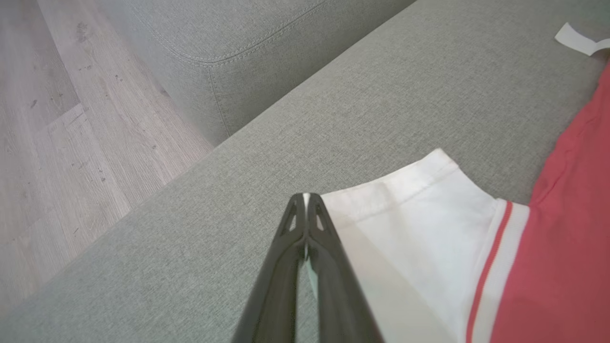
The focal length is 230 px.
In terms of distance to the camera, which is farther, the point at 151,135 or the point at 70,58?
the point at 70,58

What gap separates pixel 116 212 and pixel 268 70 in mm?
564

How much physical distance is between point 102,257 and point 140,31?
1.127 feet

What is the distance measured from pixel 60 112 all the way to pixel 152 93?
0.326 metres

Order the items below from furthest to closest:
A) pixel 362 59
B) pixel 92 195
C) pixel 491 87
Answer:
pixel 92 195 > pixel 362 59 > pixel 491 87

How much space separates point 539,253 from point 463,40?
0.662 feet

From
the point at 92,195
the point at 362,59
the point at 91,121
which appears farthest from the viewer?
the point at 91,121

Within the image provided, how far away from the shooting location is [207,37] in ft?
0.967

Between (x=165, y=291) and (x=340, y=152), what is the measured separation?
0.164 m

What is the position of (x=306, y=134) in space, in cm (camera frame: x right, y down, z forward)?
(0.2, -4.1, 20.2)

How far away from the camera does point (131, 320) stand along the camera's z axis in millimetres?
155

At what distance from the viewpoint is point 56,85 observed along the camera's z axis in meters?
0.770

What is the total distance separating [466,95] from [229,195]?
8.37 inches

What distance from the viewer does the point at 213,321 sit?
0.148 m

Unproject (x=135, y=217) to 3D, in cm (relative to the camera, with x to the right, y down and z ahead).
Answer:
(-14.9, 3.2, 20.1)

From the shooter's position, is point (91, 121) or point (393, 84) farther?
point (91, 121)

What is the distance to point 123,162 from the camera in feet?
2.102

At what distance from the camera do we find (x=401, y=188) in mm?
164

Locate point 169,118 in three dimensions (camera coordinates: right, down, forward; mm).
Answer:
(-403, -188, 686)

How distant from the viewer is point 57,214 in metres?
0.596

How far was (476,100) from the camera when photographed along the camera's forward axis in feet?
0.616

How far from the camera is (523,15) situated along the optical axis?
8.93 inches

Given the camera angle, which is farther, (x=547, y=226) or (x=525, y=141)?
(x=525, y=141)
